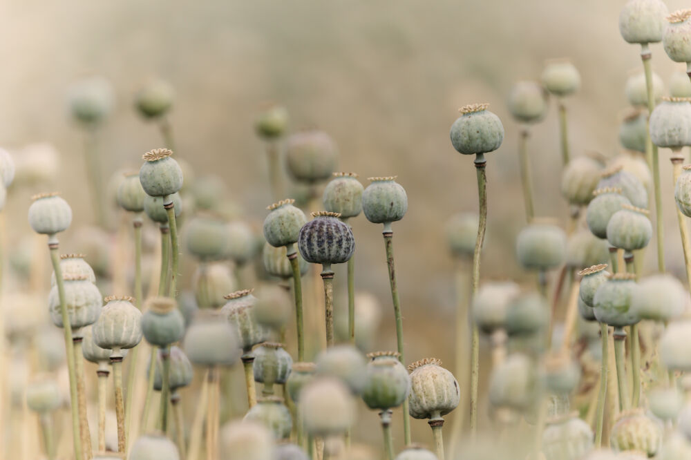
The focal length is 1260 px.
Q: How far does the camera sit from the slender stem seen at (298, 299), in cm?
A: Maybe 105.3 centimeters.
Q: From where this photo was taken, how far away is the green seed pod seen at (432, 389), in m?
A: Depth: 0.978 meters.
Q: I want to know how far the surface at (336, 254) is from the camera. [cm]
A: The camera is 100.6 centimeters from the surface at (336, 254).
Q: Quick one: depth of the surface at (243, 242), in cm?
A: It's roughly 139.3 centimeters from the lens.
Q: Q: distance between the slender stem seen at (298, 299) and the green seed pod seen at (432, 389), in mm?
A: About 146 millimeters.
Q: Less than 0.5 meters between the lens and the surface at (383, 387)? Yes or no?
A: No
